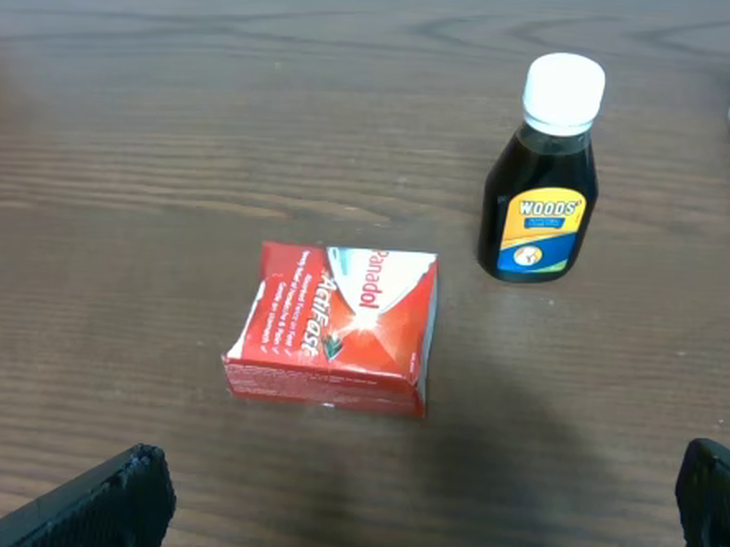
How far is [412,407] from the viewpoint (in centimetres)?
22.5

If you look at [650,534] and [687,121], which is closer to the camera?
[650,534]

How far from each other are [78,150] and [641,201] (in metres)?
0.37

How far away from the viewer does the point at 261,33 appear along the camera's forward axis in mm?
490

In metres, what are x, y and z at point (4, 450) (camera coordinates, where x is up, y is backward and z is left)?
(-0.076, -0.239, 0.153)

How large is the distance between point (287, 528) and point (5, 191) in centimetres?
29.2

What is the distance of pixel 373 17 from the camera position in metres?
0.50

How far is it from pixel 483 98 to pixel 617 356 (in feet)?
0.76

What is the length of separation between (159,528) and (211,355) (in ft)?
0.56

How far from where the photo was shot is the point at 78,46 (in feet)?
1.61

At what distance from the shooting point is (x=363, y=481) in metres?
0.22

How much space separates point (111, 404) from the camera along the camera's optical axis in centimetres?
24.9

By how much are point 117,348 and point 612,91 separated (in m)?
0.38

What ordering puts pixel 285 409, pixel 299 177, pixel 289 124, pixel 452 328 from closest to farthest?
pixel 285 409 < pixel 452 328 < pixel 299 177 < pixel 289 124

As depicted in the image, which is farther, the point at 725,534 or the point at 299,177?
the point at 299,177

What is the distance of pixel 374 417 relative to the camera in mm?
234

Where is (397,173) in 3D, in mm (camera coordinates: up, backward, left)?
(64, -344, -22)

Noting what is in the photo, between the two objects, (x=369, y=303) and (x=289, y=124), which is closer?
(x=369, y=303)

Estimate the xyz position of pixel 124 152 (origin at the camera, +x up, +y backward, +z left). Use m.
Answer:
(0.082, -0.380, 0.163)

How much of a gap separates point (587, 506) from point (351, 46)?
1.310 feet

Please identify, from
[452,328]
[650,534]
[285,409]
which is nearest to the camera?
[650,534]

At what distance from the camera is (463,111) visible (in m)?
0.39

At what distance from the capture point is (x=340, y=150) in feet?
1.20
